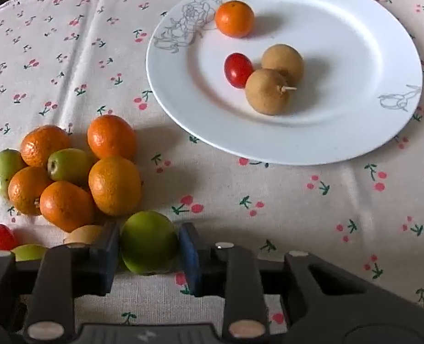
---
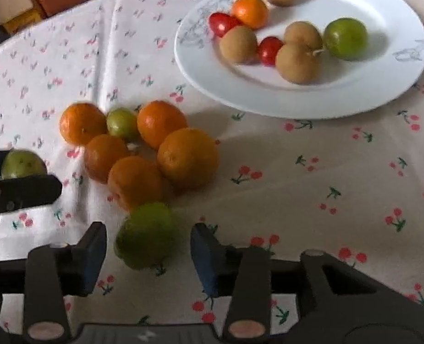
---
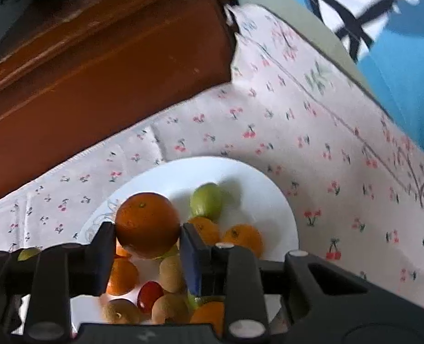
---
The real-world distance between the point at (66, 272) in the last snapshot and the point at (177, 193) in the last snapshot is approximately 25 centimetres.
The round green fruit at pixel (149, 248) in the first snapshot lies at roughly 13 centimetres from the camera.
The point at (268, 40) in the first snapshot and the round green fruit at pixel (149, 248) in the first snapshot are 19 centimetres apart.
